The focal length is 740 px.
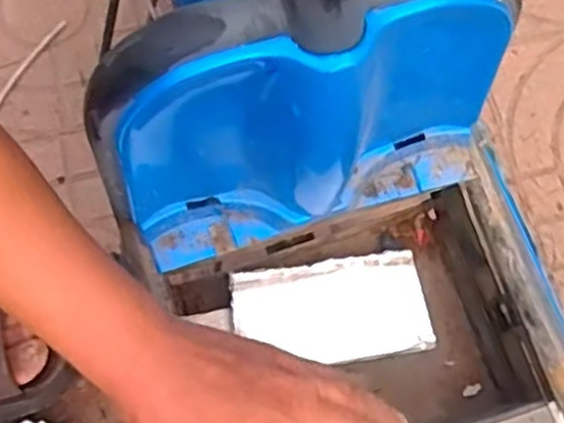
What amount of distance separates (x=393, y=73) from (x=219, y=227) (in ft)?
0.529

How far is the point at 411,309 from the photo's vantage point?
566mm

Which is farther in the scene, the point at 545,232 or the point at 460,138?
the point at 545,232

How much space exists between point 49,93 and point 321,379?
47.7cm

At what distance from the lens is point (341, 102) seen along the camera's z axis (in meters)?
0.385

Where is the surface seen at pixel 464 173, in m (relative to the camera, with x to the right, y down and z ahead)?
(0.122, -0.026, 0.503)

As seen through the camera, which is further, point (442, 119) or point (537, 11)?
point (537, 11)

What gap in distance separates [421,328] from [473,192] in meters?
0.115

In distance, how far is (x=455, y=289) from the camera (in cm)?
58.4

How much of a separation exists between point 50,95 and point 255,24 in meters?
0.494

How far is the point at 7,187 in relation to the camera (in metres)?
0.367

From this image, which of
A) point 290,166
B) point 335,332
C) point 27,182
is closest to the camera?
point 27,182

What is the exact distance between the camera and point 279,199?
0.473 metres

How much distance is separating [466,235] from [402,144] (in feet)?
0.407

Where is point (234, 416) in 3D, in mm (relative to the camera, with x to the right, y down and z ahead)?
(-25, 109, 396)

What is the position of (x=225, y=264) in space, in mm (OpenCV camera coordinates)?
(-43, 40, 558)

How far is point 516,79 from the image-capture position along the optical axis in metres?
0.812

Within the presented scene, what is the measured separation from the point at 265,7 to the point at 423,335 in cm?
31.9

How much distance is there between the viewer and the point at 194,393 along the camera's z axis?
40.5cm

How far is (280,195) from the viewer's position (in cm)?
47.1

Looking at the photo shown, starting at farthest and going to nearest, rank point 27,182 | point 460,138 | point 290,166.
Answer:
point 460,138, point 290,166, point 27,182

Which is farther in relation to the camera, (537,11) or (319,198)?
(537,11)

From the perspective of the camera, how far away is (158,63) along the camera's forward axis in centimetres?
32.8
